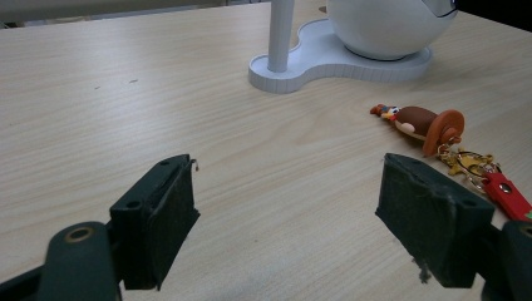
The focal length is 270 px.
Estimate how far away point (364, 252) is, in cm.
14.9
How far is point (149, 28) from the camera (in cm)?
37.3
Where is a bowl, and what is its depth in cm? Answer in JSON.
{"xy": [389, 24], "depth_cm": 25.2}
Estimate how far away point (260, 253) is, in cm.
14.5
